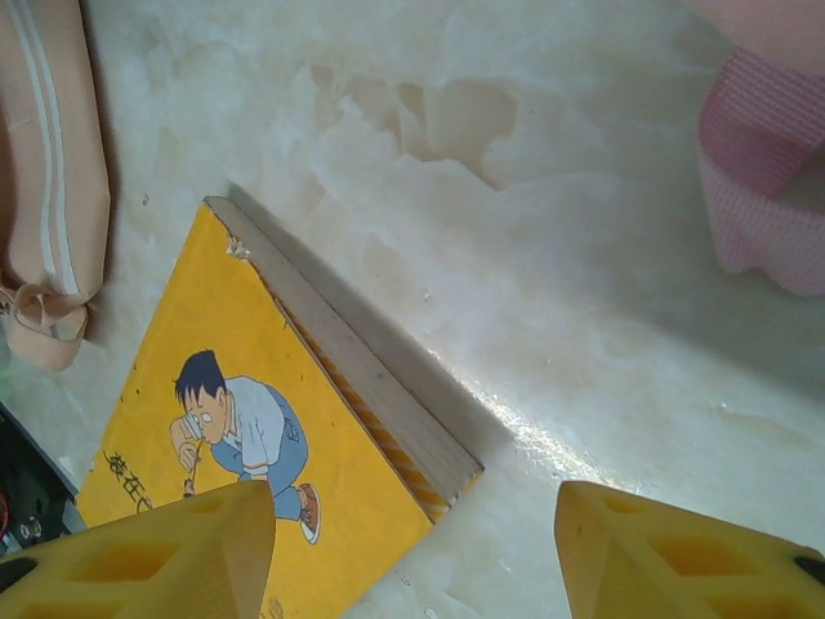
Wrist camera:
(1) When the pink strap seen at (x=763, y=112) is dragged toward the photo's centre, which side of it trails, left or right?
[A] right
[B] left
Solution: [A]
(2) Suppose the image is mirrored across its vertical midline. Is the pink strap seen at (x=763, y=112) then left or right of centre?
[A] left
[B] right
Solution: [A]
